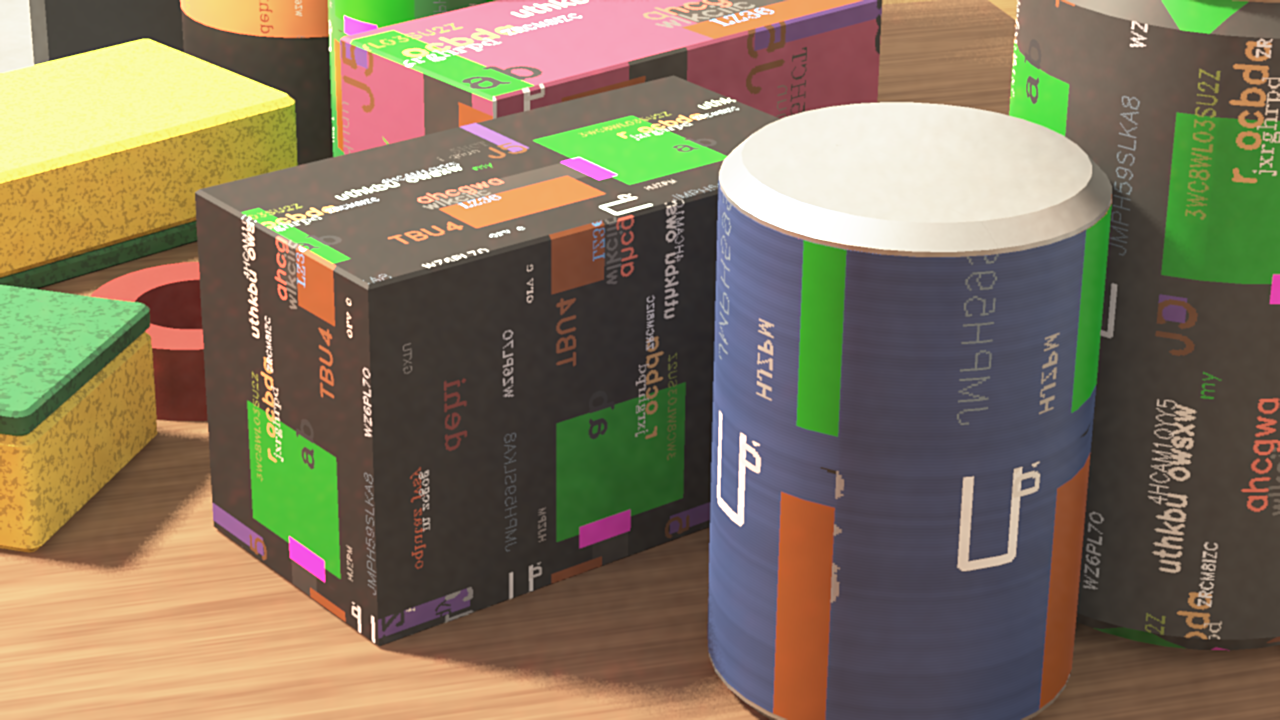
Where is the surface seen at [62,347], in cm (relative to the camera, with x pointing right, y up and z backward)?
(-13.0, 0.3, -63.1)

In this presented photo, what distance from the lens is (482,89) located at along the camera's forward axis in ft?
2.195

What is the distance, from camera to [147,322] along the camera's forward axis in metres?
0.653

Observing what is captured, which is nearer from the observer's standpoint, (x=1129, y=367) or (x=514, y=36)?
(x=1129, y=367)

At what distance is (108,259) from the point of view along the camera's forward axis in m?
0.763

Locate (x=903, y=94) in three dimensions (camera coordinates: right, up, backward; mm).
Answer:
(85, 86, -908)

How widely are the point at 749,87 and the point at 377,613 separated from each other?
0.677 feet

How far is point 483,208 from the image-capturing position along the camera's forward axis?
0.584 m

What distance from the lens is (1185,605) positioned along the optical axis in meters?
0.572

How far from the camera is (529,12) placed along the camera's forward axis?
72.6 centimetres

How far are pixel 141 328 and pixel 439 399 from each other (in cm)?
11.3

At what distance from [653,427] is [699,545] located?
0.032m

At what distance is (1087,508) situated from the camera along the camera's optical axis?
1.882ft

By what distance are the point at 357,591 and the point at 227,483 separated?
2.04 inches

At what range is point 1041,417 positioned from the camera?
52.0 centimetres
